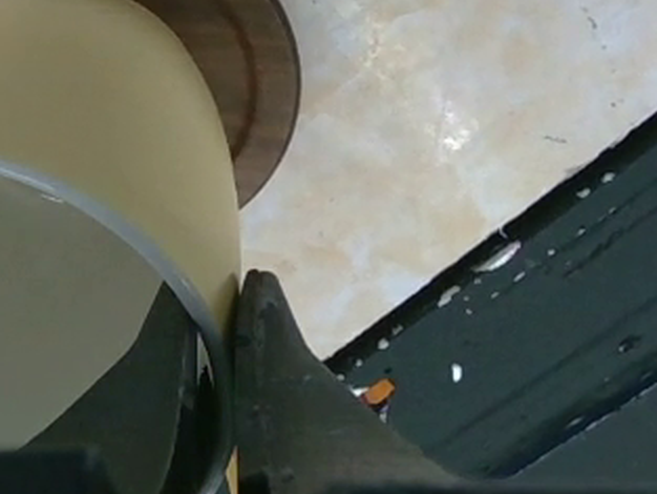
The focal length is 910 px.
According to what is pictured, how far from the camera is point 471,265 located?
0.866ft

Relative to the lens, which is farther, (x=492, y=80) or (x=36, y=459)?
(x=492, y=80)

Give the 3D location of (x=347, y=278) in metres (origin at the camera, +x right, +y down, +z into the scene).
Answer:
(0.005, 0.009, 0.264)

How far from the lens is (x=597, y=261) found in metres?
0.264

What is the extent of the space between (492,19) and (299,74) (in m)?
0.050

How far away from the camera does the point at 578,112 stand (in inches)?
9.61

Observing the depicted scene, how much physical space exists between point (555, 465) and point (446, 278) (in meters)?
0.072

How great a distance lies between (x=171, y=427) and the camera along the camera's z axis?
85mm

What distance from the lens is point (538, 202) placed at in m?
0.257

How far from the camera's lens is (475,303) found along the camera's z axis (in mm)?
268

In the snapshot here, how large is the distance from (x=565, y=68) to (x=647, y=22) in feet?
0.073

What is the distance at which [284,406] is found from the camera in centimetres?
9.1

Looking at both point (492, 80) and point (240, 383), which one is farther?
point (492, 80)

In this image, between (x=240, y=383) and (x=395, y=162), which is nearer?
(x=240, y=383)

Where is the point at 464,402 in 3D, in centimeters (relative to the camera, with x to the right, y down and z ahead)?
(4.0, 4.6, 28.4)

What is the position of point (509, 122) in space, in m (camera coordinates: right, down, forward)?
(0.047, -0.033, 0.244)

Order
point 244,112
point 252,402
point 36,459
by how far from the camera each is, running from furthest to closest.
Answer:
point 244,112 → point 252,402 → point 36,459

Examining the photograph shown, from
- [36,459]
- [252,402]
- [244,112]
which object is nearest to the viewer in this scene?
[36,459]

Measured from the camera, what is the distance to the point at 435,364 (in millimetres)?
277

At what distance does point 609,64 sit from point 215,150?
0.122 meters

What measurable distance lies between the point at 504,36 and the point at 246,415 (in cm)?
16.6

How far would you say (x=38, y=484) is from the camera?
33 millimetres

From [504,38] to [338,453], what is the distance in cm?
17.4
